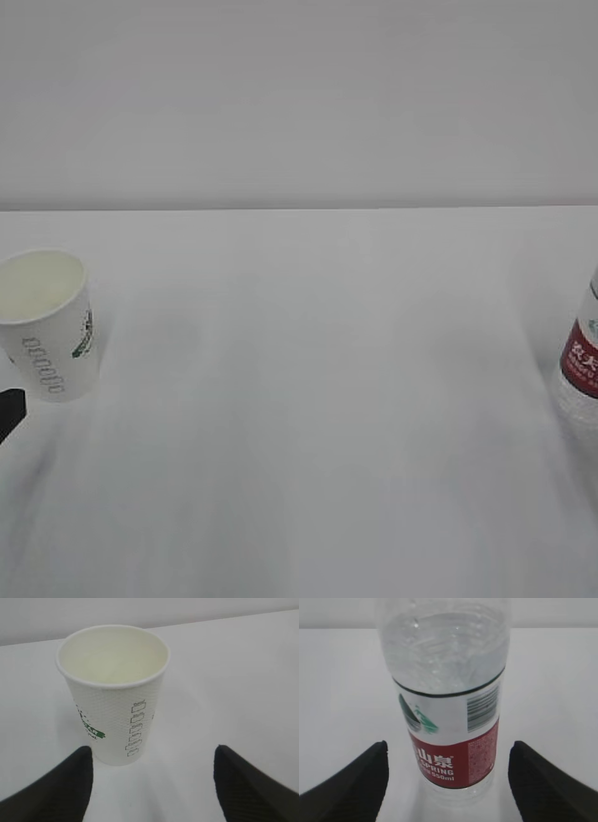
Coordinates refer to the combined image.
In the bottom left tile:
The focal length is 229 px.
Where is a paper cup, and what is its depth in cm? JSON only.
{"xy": [114, 691], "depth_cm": 14.7}
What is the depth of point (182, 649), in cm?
41.6
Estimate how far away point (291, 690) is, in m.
0.348
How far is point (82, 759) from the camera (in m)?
0.102
